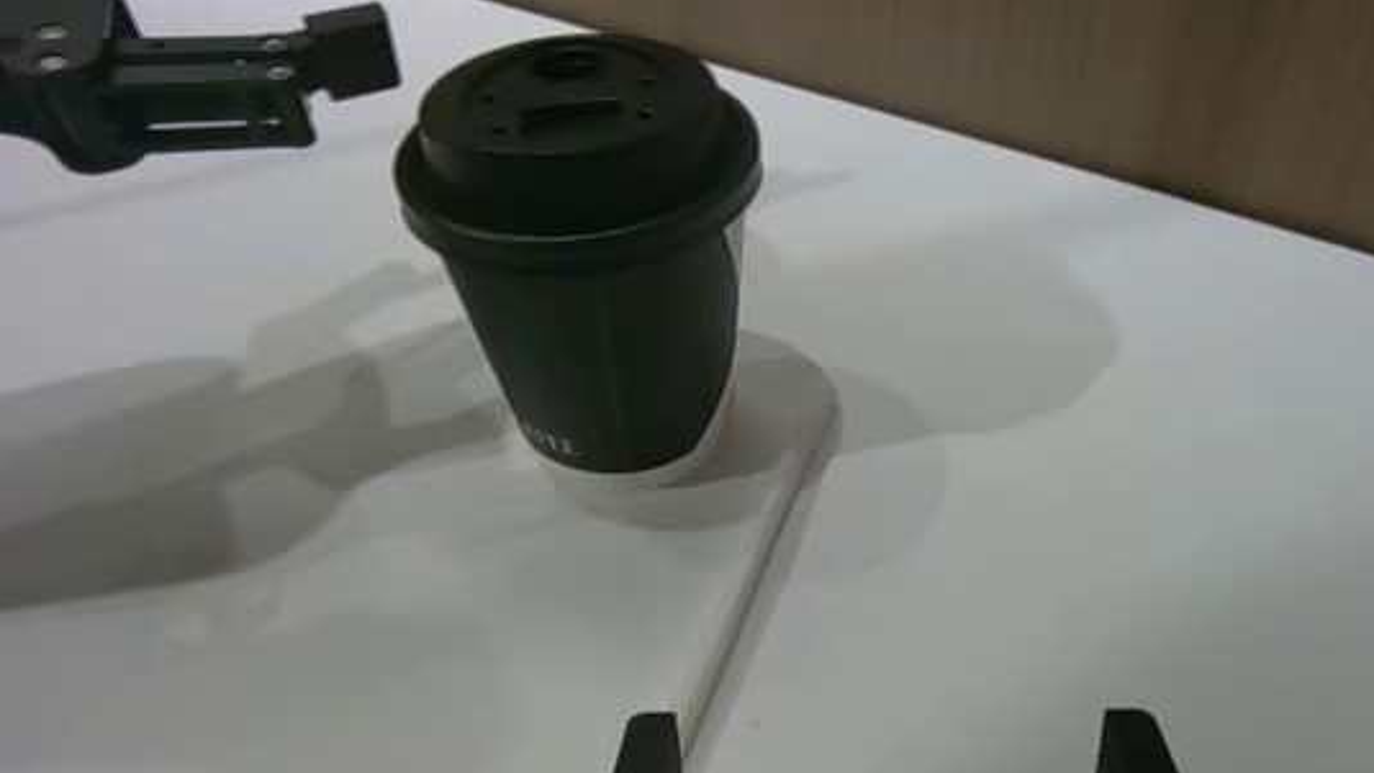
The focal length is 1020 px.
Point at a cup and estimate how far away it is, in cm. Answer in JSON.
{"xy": [586, 276], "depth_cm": 23.0}
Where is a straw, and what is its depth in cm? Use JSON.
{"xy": [751, 571], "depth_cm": 28.8}
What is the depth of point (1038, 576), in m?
0.287
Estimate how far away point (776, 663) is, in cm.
27.0
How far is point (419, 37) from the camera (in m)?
0.513
